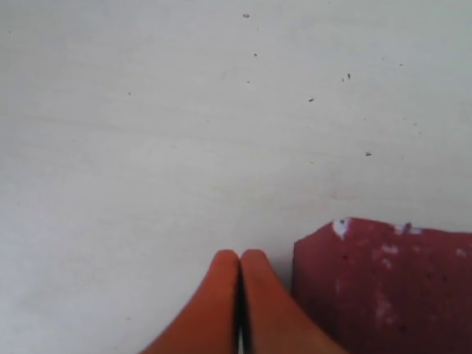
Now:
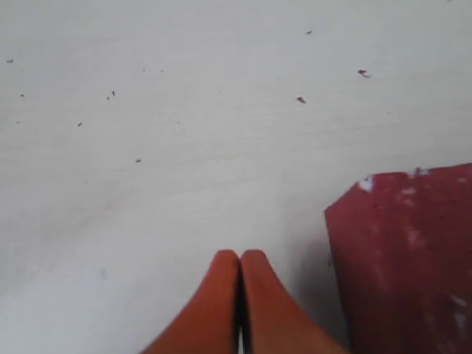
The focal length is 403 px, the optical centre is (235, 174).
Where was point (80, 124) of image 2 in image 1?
[315, 99]
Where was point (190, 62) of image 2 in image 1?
[439, 62]
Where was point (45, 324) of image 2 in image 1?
hidden
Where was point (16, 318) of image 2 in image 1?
hidden
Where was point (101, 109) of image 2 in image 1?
[340, 89]
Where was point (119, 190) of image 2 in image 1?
[349, 181]
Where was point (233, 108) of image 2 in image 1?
out of view
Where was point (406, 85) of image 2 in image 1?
out of view
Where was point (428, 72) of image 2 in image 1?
out of view
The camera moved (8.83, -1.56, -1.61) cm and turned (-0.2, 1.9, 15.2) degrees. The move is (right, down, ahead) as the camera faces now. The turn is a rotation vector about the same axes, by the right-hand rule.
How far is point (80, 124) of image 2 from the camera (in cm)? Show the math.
Match in image 1: (315, 99)
Lens distortion: small
Corrected for the turn = (315, 99) rotated by (0.2, -1.9, -15.2) degrees = (279, 81)
Shift in x = 279 − 80 = 199 px
Pixels from centre = 279 − 235 = 44 px
Depth = (focal length × move right − pixels from centre × move ahead) / shift = (403 × 8.83 − 44 × (-1.61)) / 199 = (3558.49 − (-70.84)) / 199 = 3629.33 / 199 = 18.2 cm
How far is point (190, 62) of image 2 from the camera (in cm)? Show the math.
Match in image 1: (439, 62)
Lens distortion: small
Corrected for the turn = (439, 62) rotated by (0.2, -1.9, -15.2) degrees = (387, 15)
Shift in x = 387 − 190 = 197 px
Pixels from centre = 387 − 235 = 152 px
Depth = (focal length × move right − pixels from centre × move ahead) / shift = (403 × 8.83 − 152 × (-1.61)) / 197 = (3558.49 − (-244.72)) / 197 = 3803.21 / 197 = 19.3 cm
